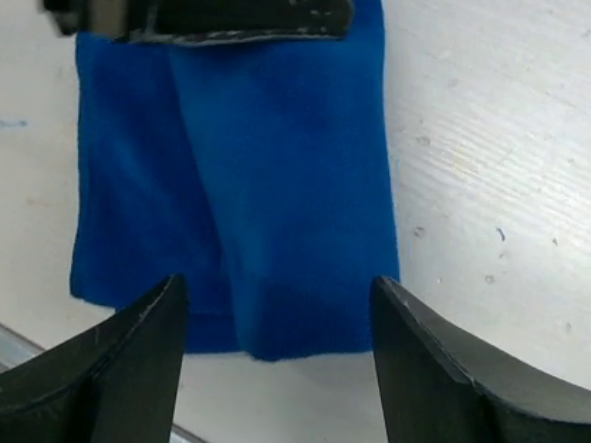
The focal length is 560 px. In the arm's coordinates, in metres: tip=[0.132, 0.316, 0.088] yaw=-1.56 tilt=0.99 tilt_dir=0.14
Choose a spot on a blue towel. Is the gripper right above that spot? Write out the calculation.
Blue towel: at (307, 286)
Spot straight below the gripper: (289, 289)
Offset right in the image ≈ 0.005 m
Offset up in the image ≈ 0.001 m
Image right, in the arm's axes = (cos(yaw), sin(yaw)) = (cos(-1.56), sin(-1.56)) = (0.011, -1.000)
Image up, in the arm's axes = (-sin(yaw), cos(yaw)) = (1.000, 0.011)
Move = offset right × image right + offset up × image up = 0.005 × (0.011, -1.000) + 0.001 × (1.000, 0.011) = (0.001, -0.005) m
New position = tip + move = (0.132, 0.316) + (0.001, -0.005) = (0.133, 0.311) m
Length of the move = √(0.001² + (-0.005)²) = 0.005 m
Lined up (within 0.02 m)? 0.005 < 0.02, so yes
